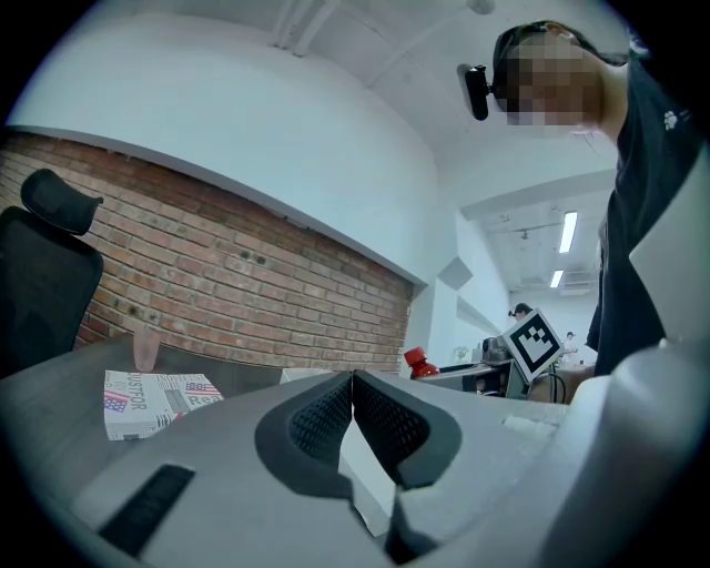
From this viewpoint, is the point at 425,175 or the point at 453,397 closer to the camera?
the point at 453,397

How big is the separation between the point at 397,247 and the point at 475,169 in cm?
123.7

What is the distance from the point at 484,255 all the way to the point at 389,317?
90.96 inches

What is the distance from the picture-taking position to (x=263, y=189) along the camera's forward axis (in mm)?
571

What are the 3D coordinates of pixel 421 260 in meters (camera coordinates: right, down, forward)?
(0.483, -0.180, 1.174)

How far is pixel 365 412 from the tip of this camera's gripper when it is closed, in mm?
33

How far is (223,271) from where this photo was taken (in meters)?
0.584

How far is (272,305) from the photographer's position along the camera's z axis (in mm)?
697

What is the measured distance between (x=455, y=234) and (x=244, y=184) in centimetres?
132.7

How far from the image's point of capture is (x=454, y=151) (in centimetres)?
142.8

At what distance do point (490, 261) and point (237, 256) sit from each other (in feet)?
11.991

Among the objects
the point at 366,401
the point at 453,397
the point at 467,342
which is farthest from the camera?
the point at 467,342

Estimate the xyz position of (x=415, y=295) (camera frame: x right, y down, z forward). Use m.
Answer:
(0.481, 0.088, 1.289)

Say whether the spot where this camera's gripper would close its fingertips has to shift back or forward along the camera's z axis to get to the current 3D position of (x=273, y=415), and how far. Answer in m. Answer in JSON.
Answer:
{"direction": "back", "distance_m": 0.056}

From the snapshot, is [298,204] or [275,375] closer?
[275,375]

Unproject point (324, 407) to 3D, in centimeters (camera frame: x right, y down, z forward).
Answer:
(-1.6, 6.3, 7.4)

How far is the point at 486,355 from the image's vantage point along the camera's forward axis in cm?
19.4

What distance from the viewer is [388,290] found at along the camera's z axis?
114.8 cm

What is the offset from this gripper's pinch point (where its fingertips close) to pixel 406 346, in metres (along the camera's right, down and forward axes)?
(0.383, 0.418, 1.090)

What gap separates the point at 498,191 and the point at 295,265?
160.5cm

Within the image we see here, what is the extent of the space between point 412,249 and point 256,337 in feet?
3.473

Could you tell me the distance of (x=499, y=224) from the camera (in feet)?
7.488

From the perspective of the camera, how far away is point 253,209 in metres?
0.662

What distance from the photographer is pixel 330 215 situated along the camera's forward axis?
29.47 inches

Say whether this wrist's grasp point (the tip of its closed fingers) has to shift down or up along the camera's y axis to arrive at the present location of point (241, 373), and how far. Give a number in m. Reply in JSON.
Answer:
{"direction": "down", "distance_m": 0.273}

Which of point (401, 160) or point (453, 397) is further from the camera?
point (401, 160)

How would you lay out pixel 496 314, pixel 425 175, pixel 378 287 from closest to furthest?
pixel 378 287
pixel 425 175
pixel 496 314
